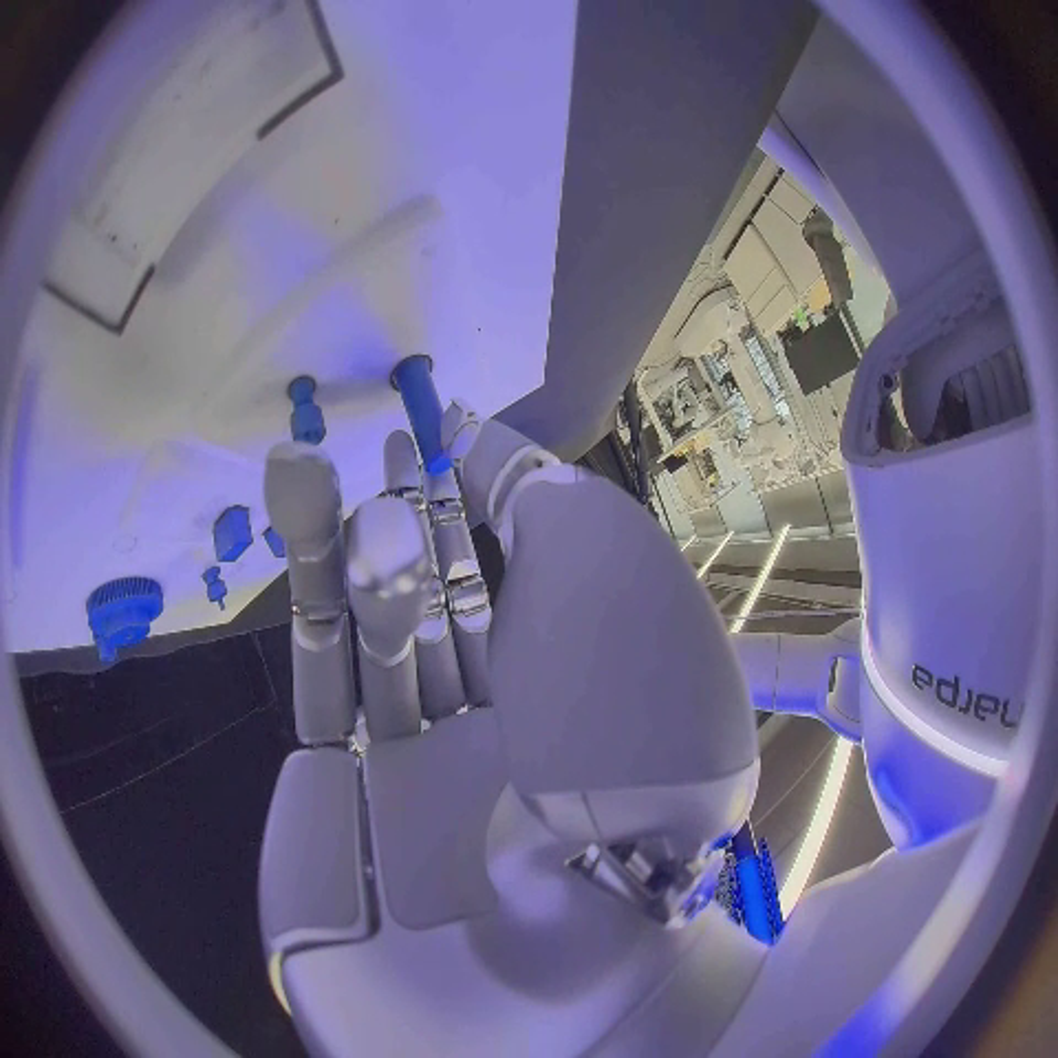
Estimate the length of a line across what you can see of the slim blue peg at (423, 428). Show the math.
Physical size ≈ 4.8 cm
Edge pixels: (407, 358), (434, 474)
Size in pixels = √((434 - 407)² + (474 - 358)²) = 119 px
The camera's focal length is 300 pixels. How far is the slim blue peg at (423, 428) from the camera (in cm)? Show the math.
Distance from the camera = focal length · physical size / size in pixels = 300 · 4.8 / 119 = 12.1 cm
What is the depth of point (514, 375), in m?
0.206
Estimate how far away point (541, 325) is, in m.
0.170
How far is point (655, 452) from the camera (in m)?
2.806
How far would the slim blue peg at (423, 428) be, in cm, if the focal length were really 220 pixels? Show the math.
Distance from the camera = focal length · physical size / size in pixels = 220 · 4.8 / 119 = 8.9 cm
